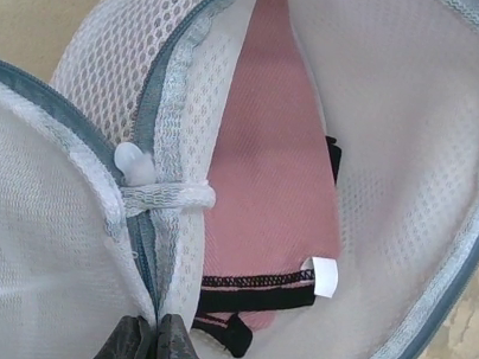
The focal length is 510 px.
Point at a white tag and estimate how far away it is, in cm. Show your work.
Location: (326, 265)
Edge pixels: (320, 257), (320, 295)
Span in pixels = 295 - 257 = 38 px
Physical span ≈ 1.8 cm
Depth = focal length * physical span / span in pixels = 510 * 1.8 / 38 = 24.2 cm
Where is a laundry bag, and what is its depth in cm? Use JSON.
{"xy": [16, 209], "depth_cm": 15.1}
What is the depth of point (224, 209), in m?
0.228
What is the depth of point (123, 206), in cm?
13.7
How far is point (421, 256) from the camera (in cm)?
21.7
